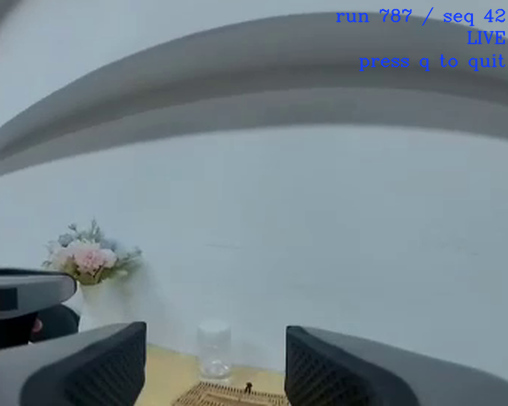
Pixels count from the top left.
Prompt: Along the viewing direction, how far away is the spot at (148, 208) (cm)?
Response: 55.7 cm.

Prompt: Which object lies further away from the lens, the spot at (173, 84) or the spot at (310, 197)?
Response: The spot at (173, 84).

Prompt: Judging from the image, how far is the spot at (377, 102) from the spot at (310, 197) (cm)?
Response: 27.3 cm.

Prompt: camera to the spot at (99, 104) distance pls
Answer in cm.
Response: 60.6 cm.

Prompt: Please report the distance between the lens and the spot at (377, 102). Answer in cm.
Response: 47.8 cm.

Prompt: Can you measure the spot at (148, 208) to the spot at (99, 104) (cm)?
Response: 41.4 cm.

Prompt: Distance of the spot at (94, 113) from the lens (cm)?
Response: 64.2 cm.

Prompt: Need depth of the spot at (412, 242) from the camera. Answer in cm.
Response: 43.5 cm.

